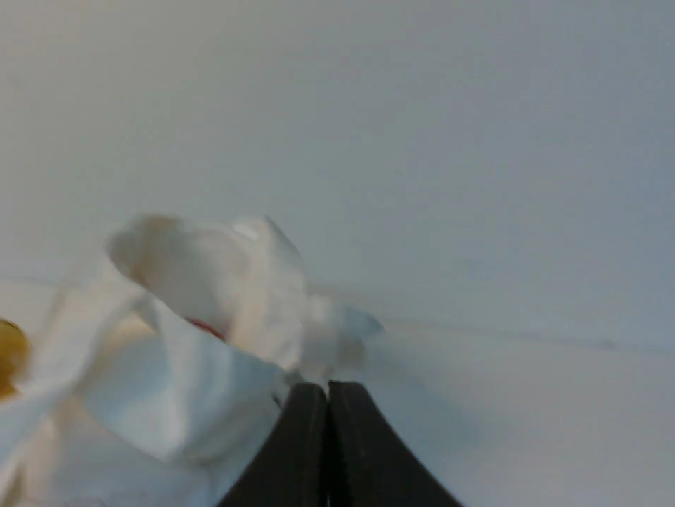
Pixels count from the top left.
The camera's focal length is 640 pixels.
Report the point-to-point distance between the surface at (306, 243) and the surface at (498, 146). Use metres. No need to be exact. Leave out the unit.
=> 0.19
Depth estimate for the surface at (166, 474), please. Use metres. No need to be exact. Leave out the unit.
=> 0.33
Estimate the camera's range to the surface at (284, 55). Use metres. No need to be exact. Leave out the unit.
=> 0.54
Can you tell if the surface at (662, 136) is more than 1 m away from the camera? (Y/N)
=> N
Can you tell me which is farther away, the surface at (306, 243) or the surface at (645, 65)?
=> surface at (306, 243)
